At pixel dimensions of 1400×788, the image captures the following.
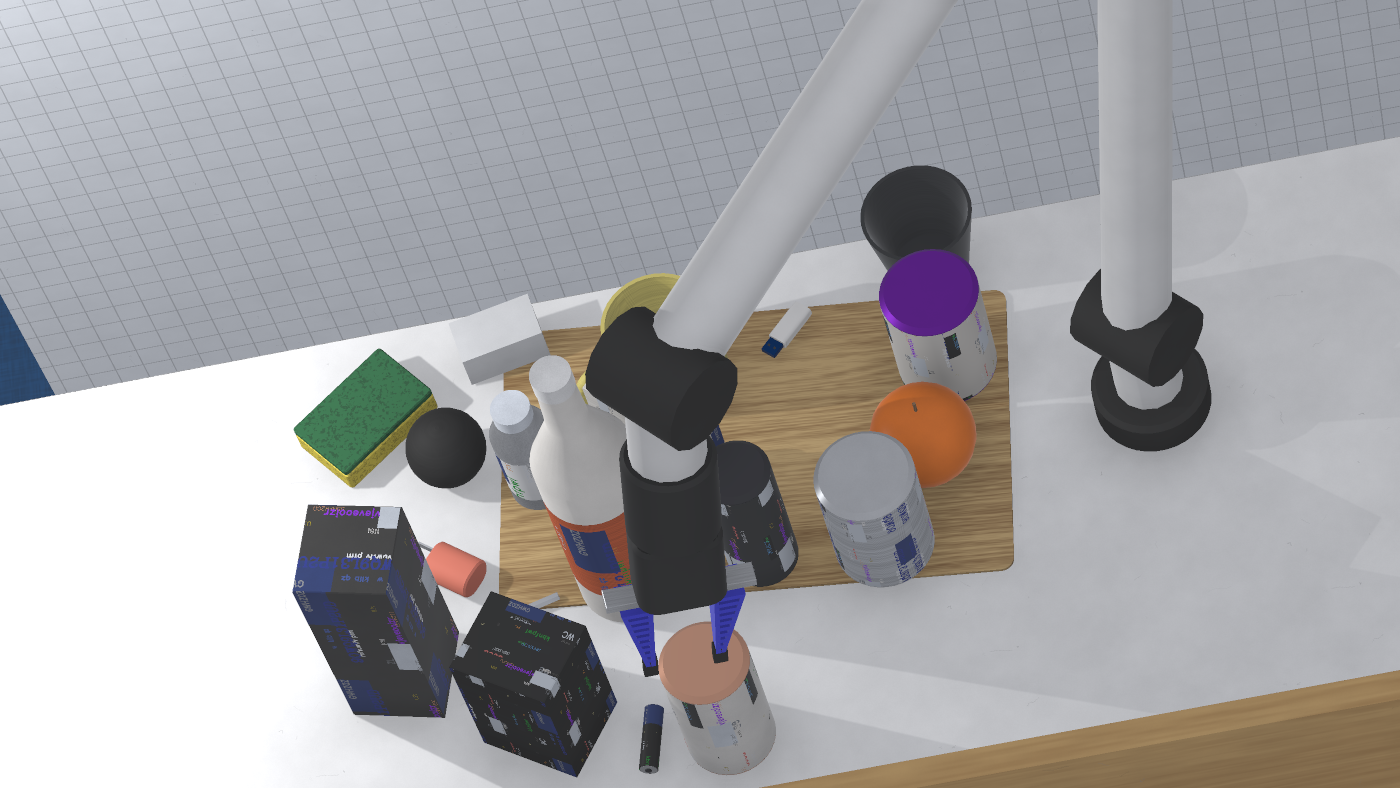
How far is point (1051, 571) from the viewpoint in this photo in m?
4.137

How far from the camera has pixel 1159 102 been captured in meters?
3.872

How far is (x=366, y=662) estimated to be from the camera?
409.9 cm

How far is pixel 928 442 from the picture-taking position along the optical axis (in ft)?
13.549

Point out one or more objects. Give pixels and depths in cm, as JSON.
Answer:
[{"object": "block", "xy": [499, 339], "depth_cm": 427.7}]

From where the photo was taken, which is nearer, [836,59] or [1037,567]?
[836,59]

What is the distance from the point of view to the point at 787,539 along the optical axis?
4.136 m

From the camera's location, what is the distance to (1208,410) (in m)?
4.172

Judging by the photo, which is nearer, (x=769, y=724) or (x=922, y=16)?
(x=922, y=16)

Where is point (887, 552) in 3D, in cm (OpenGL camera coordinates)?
(13.6, -11.5, -410.3)

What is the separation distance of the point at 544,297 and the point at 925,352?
846 mm

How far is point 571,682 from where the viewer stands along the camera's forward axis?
4.051m

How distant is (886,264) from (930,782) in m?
0.774

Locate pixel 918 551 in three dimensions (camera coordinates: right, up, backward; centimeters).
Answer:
(15.9, -11.5, -412.7)

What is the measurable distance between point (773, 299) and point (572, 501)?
0.347 metres

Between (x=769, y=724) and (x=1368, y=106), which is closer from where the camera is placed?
(x=769, y=724)

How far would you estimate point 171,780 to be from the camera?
164.51 inches

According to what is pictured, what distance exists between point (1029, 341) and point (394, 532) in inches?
20.84
